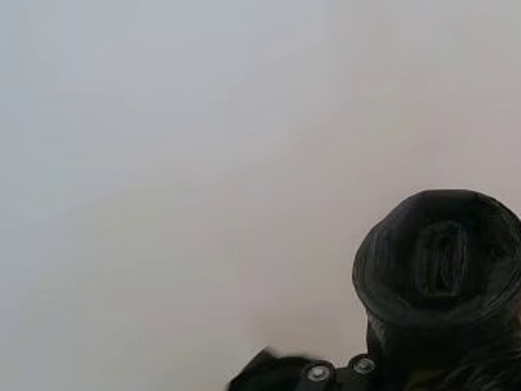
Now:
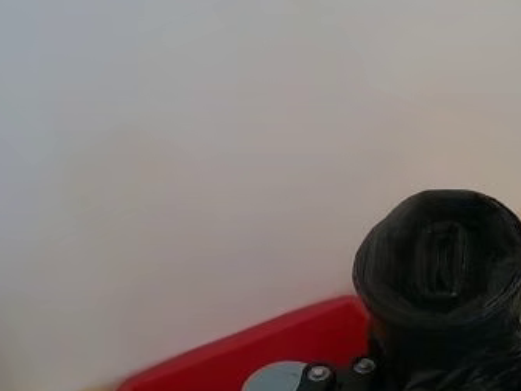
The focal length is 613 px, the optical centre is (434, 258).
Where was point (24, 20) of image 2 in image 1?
[402, 55]
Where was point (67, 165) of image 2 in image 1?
[417, 185]
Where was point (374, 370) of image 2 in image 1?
on the gripper
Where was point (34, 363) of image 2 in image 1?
hidden
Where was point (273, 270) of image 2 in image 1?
out of view
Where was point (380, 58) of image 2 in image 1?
out of view
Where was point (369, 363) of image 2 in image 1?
on the gripper
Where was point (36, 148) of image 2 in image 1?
[397, 170]
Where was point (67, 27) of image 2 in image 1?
[432, 58]
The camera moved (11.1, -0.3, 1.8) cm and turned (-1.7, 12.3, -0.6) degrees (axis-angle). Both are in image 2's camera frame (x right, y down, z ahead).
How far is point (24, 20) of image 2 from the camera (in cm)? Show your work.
In image 1: (402, 55)
Lens distortion: too large to triangulate
Depth ≈ 28.3 cm
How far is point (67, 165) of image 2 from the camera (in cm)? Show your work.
In image 1: (417, 185)
Lens distortion: small
Without the rotation = (417, 185) rotated by (1.7, -12.3, 0.6) degrees = (283, 163)
Shift in x = 283 − 67 = 216 px
Pixels from centre = 283 − 434 = -151 px
Depth = (focal length × move right − pixels from centre × move ahead) ÷ shift = (613 × 11.1 − (-151) × 1.8) ÷ 216 = (6804.3 − (-271.8)) ÷ 216 = 7076.1 ÷ 216 = 32.8 cm
